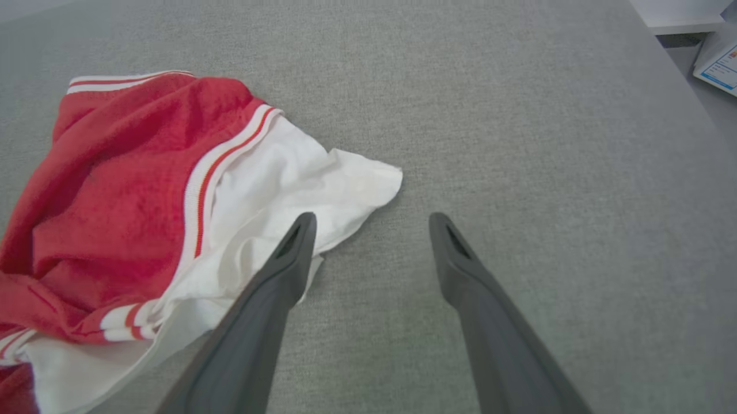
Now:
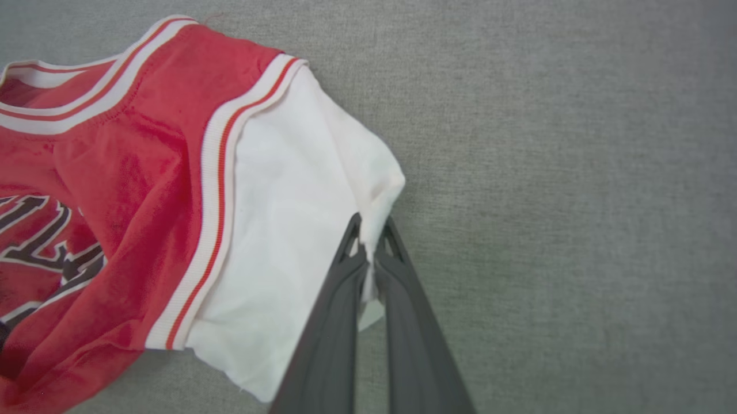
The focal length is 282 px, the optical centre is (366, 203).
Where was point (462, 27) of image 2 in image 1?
[317, 106]
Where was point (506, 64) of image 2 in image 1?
[352, 131]
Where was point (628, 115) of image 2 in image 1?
[446, 158]
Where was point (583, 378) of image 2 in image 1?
[438, 381]
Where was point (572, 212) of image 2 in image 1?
[410, 241]
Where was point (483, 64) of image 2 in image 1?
[334, 133]
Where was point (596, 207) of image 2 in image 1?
[428, 234]
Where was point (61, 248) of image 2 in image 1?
out of view
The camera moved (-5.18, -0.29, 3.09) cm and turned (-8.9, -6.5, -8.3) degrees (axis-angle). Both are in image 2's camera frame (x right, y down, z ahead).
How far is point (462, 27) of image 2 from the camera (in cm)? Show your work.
In image 1: (317, 106)
Lens distortion: small
Without the rotation = (317, 106) rotated by (8.9, 6.5, 8.3) degrees = (366, 51)
Parallax in x = 366 − 462 = -96 px
Pixels from centre = 366 − 366 = 0 px
Depth = (focal length × move right − pixels from centre × move ahead) / parallax = (282 × (-5.18) − 0 × 3.09) / (-96) = (-1460.76 − 0) / (-96) = -1460.76 / (-96) = 15.2 cm
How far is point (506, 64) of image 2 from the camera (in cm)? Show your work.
In image 1: (352, 131)
Lens distortion: small
Without the rotation = (352, 131) rotated by (8.9, 6.5, 8.3) degrees = (399, 83)
Parallax in x = 399 − 506 = -107 px
Pixels from centre = 399 − 366 = 33 px
Depth = (focal length × move right − pixels from centre × move ahead) / parallax = (282 × (-5.18) − 33 × 3.09) / (-107) = (-1460.76 − 101.97) / (-107) = -1562.73 / (-107) = 14.6 cm
